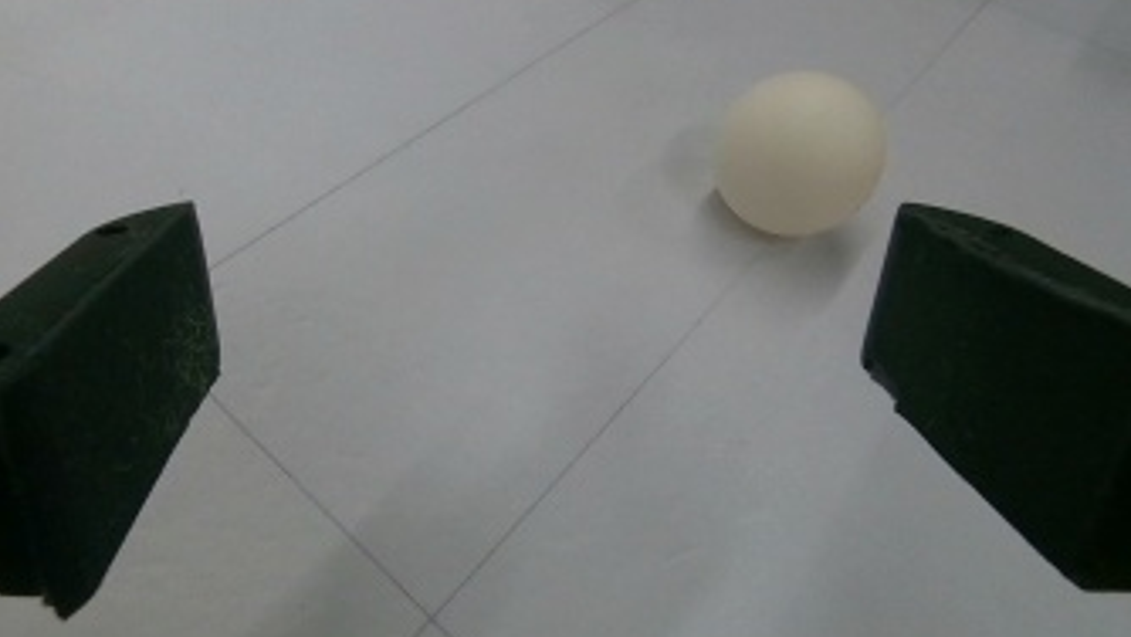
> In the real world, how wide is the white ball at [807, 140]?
Looks like 3.7 cm.
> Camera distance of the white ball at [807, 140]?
Maybe 16.8 cm.
